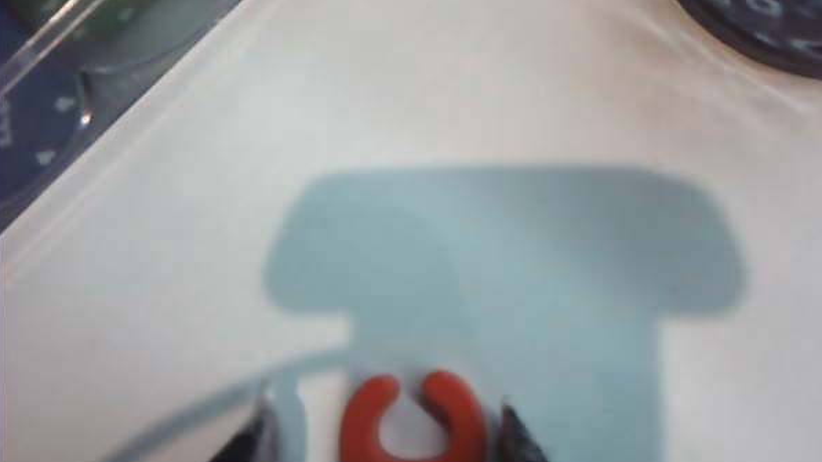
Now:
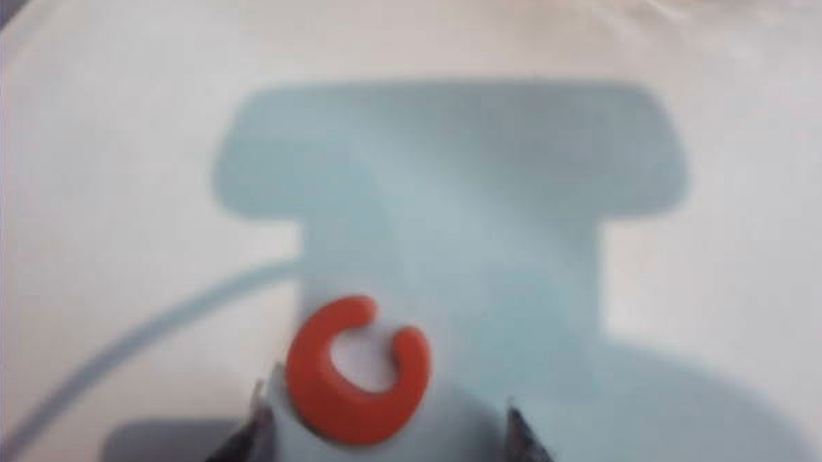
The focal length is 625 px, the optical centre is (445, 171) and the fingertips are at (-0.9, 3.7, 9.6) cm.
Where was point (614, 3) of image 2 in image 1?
[737, 94]
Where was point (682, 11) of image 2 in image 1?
[807, 105]
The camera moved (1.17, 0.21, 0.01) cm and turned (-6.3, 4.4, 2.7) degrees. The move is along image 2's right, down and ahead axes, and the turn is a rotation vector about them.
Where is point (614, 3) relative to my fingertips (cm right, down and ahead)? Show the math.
Match in image 1: (737, 94)
Lens distortion: small
With the camera's turn undone = (737, 94) rotated by (6.3, -4.4, -2.7) degrees = (680, 14)
Parallax in x = 680 - 614 = 66 px
Pixels from centre = 680 - 445 = 235 px
Depth = (focal length · move right - pixels from centre · move ahead) / parallax = (625 · 1.17 - 235 · 0.01) / 66 = (731.25 - 2.35) / 66 = 728.9 / 66 = 11.0 cm
Right of the camera = (x - centre x) · depth / focal length = (614 - 445) · 11.0 / 625 = 3.0 cm
Down from the camera = (y - centre y) · depth / focal length = (3 - 171) · 11.0 / 625 = -3.0 cm
Offset = (right, down, depth) - fingertips = (3.0, -3.0, 11.0) - (-0.9, 3.7, 9.6) = (3.9, -6.7, 1.4) cm
Is that point where the fingertips would close? no
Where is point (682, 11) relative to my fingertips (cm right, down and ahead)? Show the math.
Match in image 1: (807, 105)
Lens distortion: small
With the camera's turn undone = (807, 105) rotated by (6.3, -4.4, -2.7) degrees = (747, 23)
Parallax in x = 747 - 682 = 65 px
Pixels from centre = 747 - 445 = 302 px
Depth = (focal length · move right - pixels from centre · move ahead) / parallax = (625 · 1.17 - 302 · 0.01) / 65 = (731.25 - 3.02) / 65 = 728.23 / 65 = 11.2 cm
Right of the camera = (x - centre x) · depth / focal length = (682 - 445) · 11.2 / 625 = 4.2 cm
Down from the camera = (y - centre y) · depth / focal length = (11 - 171) · 11.2 / 625 = -2.9 cm
Offset = (right, down, depth) - fingertips = (4.2, -2.9, 11.2) - (-0.9, 3.7, 9.6) = (5.1, -6.6, 1.6) cm
Is that point where the fingertips would close? no
